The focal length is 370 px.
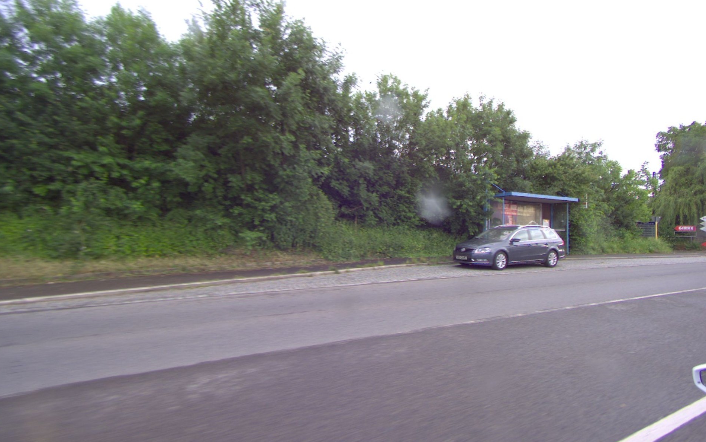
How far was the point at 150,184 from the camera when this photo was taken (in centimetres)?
1098

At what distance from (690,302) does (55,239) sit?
14.0 meters

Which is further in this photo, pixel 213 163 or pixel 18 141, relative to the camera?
pixel 213 163

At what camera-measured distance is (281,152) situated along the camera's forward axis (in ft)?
45.0

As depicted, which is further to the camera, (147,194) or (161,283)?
(147,194)

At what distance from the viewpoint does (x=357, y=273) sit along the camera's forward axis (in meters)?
9.68

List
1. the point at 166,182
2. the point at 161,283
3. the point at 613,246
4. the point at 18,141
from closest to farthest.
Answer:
the point at 161,283 < the point at 18,141 < the point at 166,182 < the point at 613,246

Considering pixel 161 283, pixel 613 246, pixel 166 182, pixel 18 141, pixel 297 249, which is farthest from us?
pixel 613 246

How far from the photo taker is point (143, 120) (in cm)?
1143

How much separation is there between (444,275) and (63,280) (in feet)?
28.5

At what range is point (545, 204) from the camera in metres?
19.9

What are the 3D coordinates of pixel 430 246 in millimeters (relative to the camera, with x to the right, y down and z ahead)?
(3506, 1109, 16459)

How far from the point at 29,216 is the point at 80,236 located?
148cm

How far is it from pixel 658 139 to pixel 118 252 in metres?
52.7

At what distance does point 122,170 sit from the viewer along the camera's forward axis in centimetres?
1064

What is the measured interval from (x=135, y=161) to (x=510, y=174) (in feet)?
56.4

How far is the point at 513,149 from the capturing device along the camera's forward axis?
19.4 metres

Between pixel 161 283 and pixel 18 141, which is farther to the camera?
pixel 18 141

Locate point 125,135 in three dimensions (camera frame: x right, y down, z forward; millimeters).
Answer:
(-7433, -2678, 12061)

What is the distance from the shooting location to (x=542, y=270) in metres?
10.9

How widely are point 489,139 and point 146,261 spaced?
639 inches

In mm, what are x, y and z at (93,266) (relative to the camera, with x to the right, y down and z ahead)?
(-6339, 1061, 8976)

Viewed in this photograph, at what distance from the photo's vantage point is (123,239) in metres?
10.2
